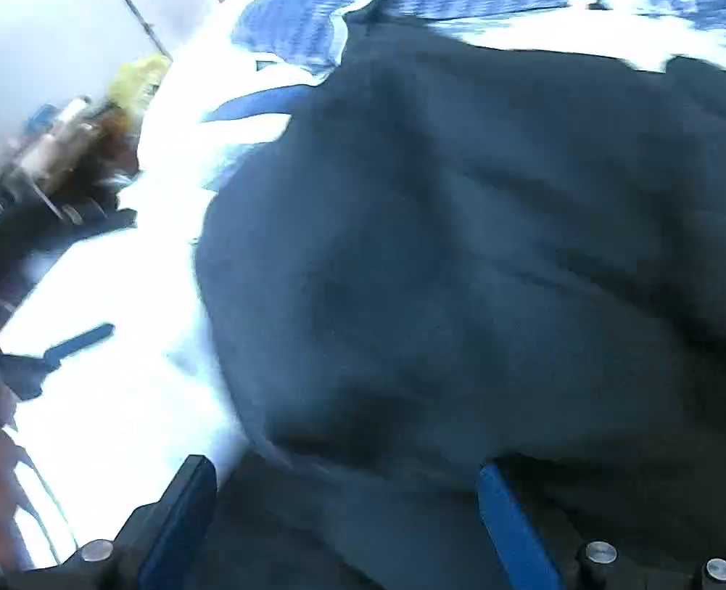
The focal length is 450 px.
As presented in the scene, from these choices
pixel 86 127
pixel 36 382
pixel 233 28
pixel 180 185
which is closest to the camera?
pixel 36 382

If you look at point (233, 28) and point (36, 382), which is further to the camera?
point (233, 28)

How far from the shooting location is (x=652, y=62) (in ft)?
1.17

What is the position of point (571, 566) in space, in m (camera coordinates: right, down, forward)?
(0.038, 0.047, 0.062)

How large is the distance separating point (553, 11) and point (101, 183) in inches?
56.47

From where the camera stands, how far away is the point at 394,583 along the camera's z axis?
0.13m

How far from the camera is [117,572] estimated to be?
58 millimetres

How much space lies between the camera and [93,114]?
1307 mm

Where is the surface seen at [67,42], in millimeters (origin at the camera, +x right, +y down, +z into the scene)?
(-1251, -1146, 1398)

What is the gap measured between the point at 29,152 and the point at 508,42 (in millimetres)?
1388

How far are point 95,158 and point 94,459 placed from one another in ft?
4.70

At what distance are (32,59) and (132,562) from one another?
208.7 cm

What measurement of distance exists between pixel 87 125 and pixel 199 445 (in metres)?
1.47

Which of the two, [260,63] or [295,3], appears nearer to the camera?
[295,3]

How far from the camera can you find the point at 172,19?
1.85m

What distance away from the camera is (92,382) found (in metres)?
0.30

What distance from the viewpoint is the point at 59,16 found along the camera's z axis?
1322mm

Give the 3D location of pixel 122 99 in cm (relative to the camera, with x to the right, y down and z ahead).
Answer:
(-79.5, -68.2, 125.0)

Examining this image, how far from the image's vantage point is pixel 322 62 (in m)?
0.59

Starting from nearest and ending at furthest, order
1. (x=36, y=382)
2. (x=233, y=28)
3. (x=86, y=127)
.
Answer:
(x=36, y=382), (x=233, y=28), (x=86, y=127)

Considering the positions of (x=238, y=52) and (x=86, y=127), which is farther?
(x=86, y=127)

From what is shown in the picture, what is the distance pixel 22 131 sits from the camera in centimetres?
123.8

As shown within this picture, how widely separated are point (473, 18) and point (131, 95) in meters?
1.18
